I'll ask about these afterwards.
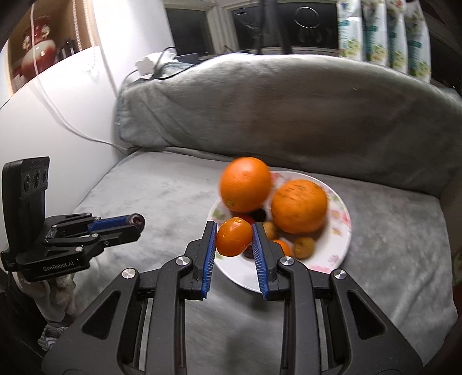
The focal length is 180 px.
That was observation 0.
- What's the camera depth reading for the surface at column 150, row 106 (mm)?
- approx. 370 millimeters
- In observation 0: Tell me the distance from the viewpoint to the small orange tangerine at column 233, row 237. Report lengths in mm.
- approx. 113 millimeters
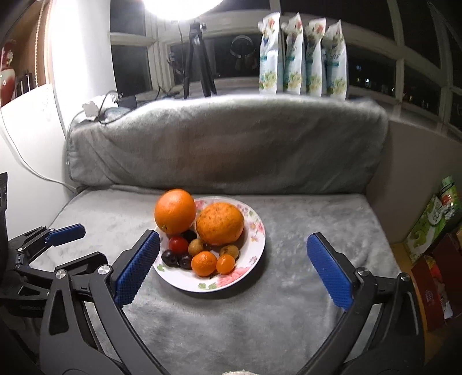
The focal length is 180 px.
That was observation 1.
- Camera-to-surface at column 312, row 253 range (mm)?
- approx. 101 millimeters
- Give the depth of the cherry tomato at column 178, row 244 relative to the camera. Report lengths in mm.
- approx. 246 millimeters
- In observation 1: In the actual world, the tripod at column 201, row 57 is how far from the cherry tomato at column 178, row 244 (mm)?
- approx. 387 millimeters
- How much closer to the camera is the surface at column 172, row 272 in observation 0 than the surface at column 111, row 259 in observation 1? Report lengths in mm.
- 180 millimeters
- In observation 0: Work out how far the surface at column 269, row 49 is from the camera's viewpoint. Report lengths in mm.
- approx. 788 millimeters
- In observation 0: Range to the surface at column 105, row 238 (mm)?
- approx. 129 millimeters
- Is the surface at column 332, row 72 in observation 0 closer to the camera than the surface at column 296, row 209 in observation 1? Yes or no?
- yes
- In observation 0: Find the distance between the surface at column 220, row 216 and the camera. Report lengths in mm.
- approx. 234 millimeters
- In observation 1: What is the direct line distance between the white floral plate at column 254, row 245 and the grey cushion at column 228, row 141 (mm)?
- approx. 179 millimeters
